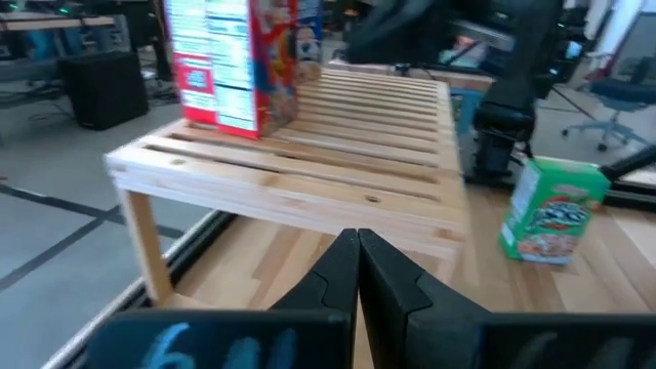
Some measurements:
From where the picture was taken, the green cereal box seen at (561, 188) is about 36.6 centimetres away.
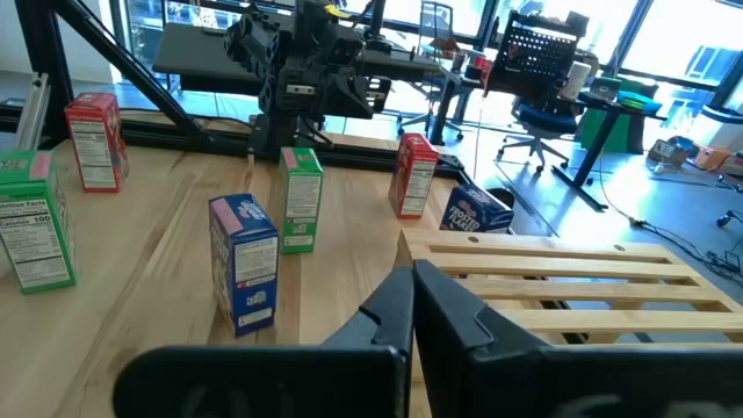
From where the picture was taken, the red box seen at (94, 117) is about 47.5 centimetres away.
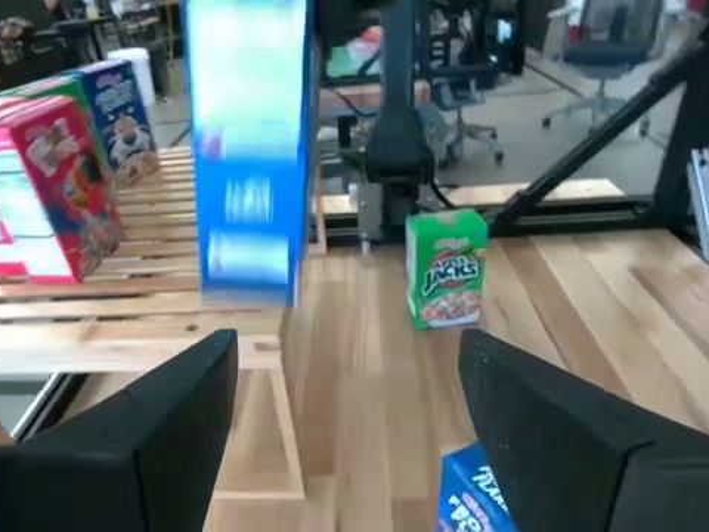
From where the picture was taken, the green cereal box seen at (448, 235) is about 47.6 centimetres away.
